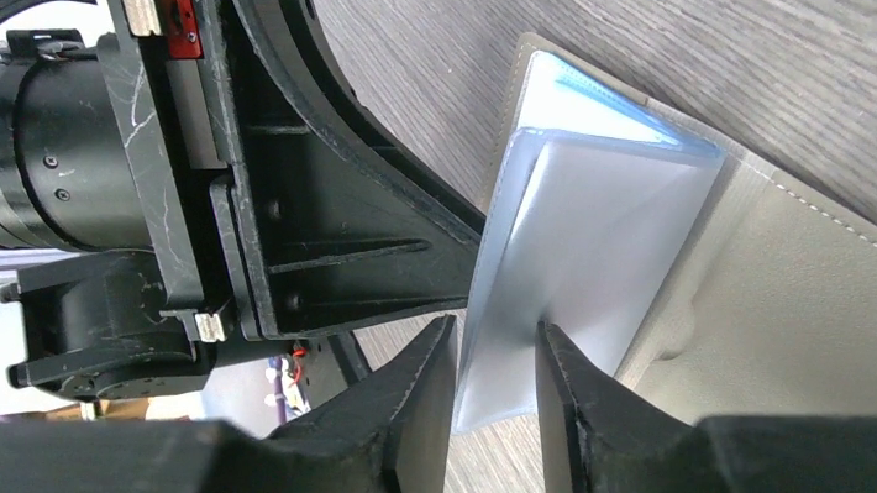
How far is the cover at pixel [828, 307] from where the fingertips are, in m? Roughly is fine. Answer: 0.08
